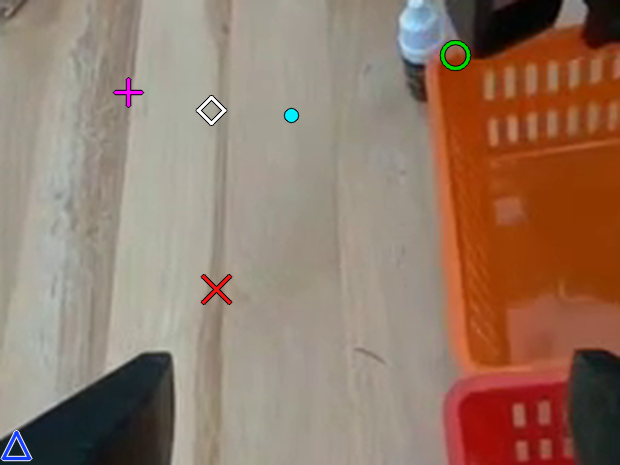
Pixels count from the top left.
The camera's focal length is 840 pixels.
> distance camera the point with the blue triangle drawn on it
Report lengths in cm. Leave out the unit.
7.7
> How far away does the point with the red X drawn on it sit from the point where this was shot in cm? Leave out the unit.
33.0
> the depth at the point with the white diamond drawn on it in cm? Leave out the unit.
37.5
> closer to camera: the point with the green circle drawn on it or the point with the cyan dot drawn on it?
point with the green circle drawn on it
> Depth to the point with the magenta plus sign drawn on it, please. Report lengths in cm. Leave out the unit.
39.3
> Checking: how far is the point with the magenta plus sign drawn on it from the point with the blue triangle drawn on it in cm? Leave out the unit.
33.3
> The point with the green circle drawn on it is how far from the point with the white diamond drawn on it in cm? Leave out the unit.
13.0
